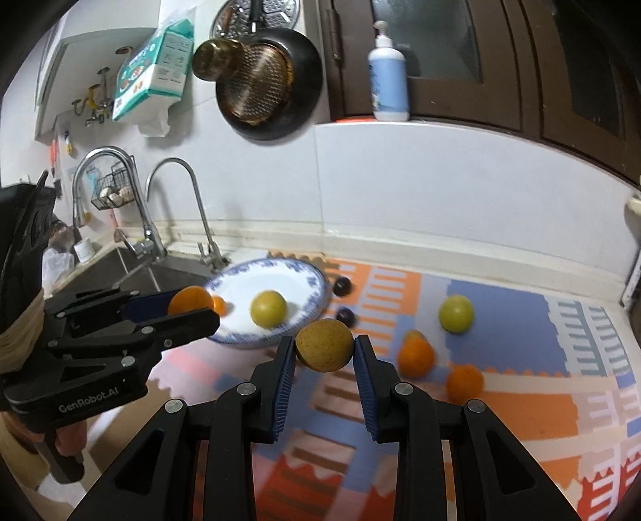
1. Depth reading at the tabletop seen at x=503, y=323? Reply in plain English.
In camera coordinates, the tabletop seen at x=503, y=323 has a depth of 27.7 cm.
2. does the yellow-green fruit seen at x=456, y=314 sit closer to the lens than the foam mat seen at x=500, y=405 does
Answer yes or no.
No.
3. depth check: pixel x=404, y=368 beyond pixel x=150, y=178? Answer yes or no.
No.
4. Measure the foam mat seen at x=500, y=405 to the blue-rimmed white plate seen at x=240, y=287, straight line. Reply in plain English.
Between the foam mat seen at x=500, y=405 and the blue-rimmed white plate seen at x=240, y=287, the distance is 41.3 cm.
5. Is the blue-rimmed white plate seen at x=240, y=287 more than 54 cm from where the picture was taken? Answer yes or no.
No.
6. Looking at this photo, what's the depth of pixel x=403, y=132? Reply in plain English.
The depth of pixel x=403, y=132 is 31.7 cm.
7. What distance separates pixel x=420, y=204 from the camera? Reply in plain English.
Pixel x=420, y=204 is at a depth of 37.2 cm.
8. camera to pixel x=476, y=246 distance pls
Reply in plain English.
The camera is separated from pixel x=476, y=246 by 36.2 cm.
